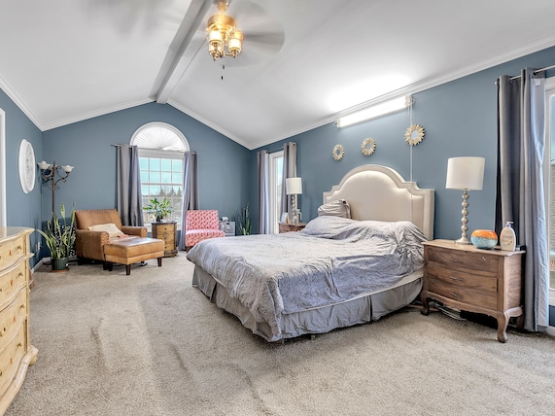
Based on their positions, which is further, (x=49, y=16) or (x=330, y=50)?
(x=330, y=50)

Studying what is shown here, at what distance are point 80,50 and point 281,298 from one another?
3.37 metres

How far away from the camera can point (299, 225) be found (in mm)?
5056

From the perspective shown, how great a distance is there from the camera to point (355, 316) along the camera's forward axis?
2635mm

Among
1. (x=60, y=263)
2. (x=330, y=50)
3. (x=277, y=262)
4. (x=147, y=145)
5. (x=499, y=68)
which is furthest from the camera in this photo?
(x=147, y=145)

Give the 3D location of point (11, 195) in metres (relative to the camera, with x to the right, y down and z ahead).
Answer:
(-3.24, -0.15, 3.58)

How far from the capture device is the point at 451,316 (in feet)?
9.48

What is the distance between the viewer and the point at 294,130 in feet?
18.5

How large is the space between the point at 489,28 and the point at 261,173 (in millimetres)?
4449

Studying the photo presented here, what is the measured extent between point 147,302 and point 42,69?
9.34 ft

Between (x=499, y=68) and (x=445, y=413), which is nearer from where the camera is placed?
(x=445, y=413)

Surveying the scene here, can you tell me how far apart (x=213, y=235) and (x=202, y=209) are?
112 cm

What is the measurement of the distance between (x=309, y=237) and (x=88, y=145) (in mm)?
4551

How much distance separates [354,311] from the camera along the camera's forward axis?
8.64 ft

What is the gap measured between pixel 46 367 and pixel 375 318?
251 centimetres

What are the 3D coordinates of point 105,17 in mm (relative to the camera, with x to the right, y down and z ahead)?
(-1628, -1805, 2821)

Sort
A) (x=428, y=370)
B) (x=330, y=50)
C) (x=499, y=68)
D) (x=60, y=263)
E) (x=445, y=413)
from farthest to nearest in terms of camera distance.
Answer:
(x=60, y=263) → (x=330, y=50) → (x=499, y=68) → (x=428, y=370) → (x=445, y=413)

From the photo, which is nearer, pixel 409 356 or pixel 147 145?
pixel 409 356

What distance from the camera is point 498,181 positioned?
281cm

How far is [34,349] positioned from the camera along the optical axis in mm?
1990

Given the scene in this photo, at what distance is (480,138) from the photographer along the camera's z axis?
303 centimetres

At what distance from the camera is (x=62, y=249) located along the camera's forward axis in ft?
14.9

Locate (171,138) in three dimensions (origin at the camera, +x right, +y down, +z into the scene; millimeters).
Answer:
(-2285, -1494, 6483)
